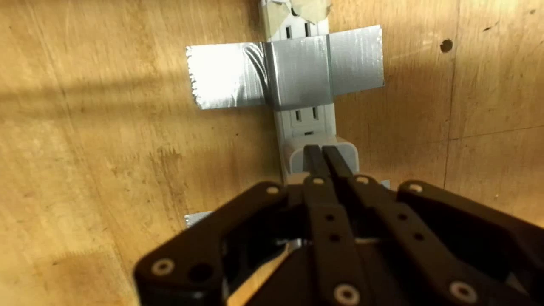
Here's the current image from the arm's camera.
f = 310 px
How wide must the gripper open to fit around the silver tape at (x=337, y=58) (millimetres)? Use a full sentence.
A grasp on the silver tape at (x=337, y=58) requires a jaw opening of about 48 millimetres.
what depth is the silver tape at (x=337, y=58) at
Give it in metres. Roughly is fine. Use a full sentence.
Measured from the camera, the silver tape at (x=337, y=58) is 0.25 metres away.
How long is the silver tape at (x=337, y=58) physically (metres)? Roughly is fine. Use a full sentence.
At its longest, the silver tape at (x=337, y=58) measures roughly 0.15 metres.
